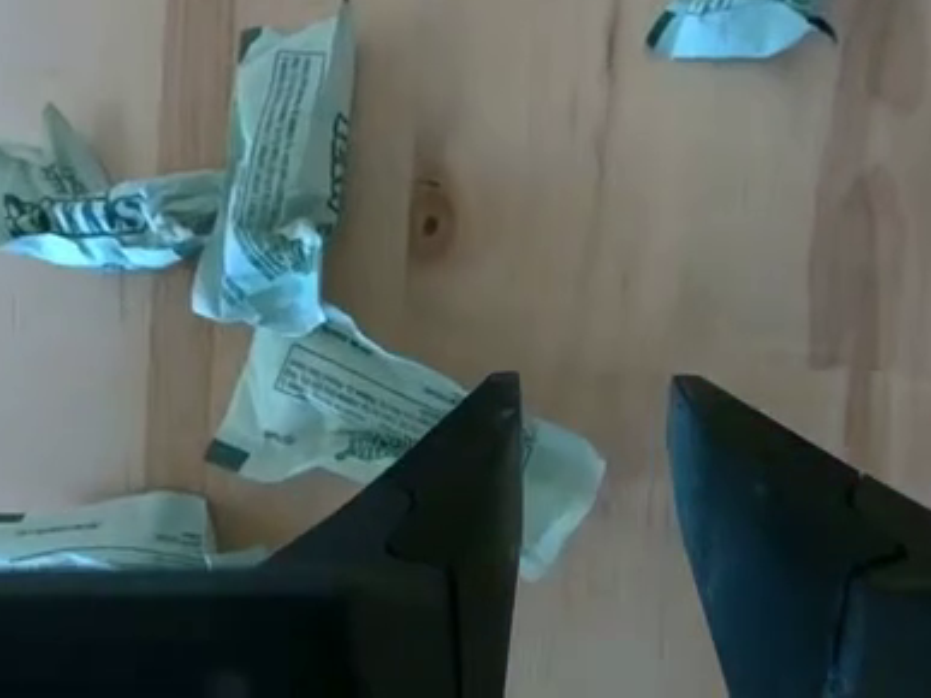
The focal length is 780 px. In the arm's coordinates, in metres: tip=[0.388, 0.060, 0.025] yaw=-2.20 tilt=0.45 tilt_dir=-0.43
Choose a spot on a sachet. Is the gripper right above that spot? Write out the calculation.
Sachet: at (556, 487)
Where the gripper would land: (599, 399)
Offset right in the picture ≈ -0.006 m
Offset up in the picture ≈ -0.013 m
Picture right, in the arm's axes = (cos(yaw), sin(yaw)) = (cos(-2.20), sin(-2.20)) = (-0.589, -0.808)
Picture up, in the arm's axes = (-sin(yaw), cos(yaw)) = (0.808, -0.589)
Move = offset right × picture right + offset up × picture up = -0.006 × (-0.589, -0.808) + (-0.013) × (0.808, -0.589) = (-0.007, 0.013) m
Target = tip + move = (0.388, 0.060) + (-0.007, 0.013) = (0.381, 0.073) m
Distance to move = √((-0.007)² + 0.013²) = 0.015 m
Lined up (within 0.02 m)? 0.015 < 0.02, so yes
